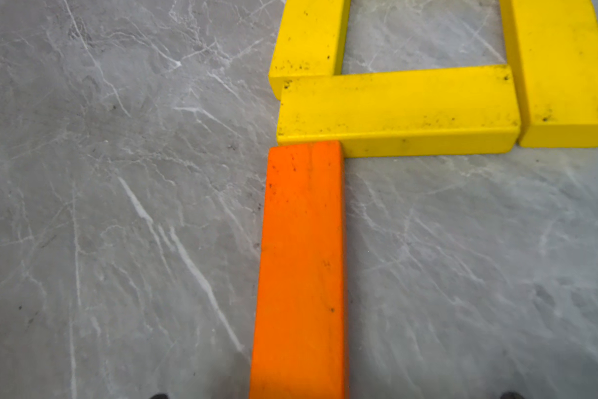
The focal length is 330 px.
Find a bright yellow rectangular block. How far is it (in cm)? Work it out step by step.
Position in the image: (312, 29)
Edge pixels: (283, 12), (346, 23)
Size in pixels = sqrt((346 - 283)^2 + (23 - 12)^2) = 64 px
Actual size: about 3.1 cm
Distance from the camera = focal length * actual size / size in pixels = 330 * 3.1 / 64 = 16.0 cm
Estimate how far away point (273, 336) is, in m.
0.10
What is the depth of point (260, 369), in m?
0.10
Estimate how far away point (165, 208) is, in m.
0.14
